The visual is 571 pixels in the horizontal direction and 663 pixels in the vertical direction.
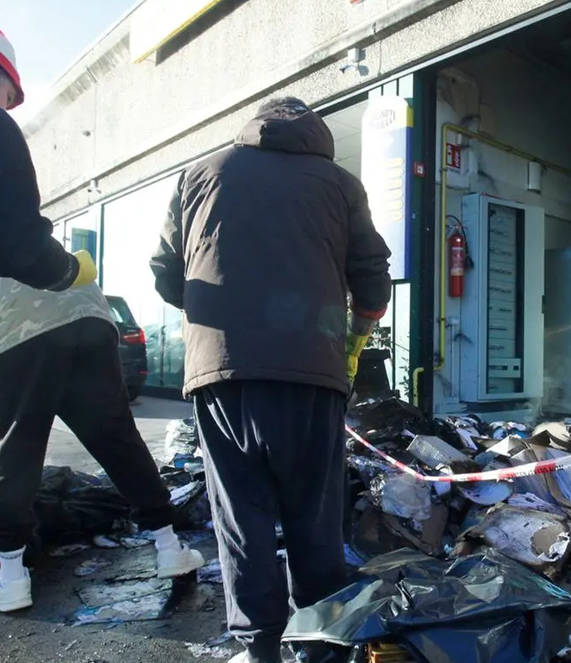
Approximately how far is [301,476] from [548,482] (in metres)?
2.30

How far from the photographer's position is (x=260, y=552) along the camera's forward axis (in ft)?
6.35

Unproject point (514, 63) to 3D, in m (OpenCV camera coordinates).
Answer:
(2.80, -3.27, 7.92)

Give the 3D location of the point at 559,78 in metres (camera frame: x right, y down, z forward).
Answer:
(3.64, -3.36, 8.60)

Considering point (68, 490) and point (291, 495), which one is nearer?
point (291, 495)

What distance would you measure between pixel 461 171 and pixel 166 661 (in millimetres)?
6026

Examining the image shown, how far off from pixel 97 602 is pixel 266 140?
6.99 ft

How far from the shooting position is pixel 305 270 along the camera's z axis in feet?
6.48

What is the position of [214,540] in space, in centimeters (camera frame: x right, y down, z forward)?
(-42, 123, 378)

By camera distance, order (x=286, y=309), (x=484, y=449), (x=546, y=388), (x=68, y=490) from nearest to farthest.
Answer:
(x=286, y=309) < (x=68, y=490) < (x=484, y=449) < (x=546, y=388)

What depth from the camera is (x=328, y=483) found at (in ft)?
6.57

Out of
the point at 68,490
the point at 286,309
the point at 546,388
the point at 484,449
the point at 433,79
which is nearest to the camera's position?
the point at 286,309

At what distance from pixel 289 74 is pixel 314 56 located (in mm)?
483

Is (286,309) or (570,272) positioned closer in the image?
(286,309)

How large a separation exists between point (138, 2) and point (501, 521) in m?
10.7

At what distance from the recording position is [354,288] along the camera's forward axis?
227 cm

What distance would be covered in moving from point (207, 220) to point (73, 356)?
4.07ft

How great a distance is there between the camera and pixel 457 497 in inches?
147

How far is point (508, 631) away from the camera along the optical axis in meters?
1.49

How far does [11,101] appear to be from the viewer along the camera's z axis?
2.19 meters

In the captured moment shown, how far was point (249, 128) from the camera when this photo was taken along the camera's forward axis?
217 centimetres

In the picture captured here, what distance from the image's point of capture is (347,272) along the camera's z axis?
2260 millimetres

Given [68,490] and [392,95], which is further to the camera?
[392,95]
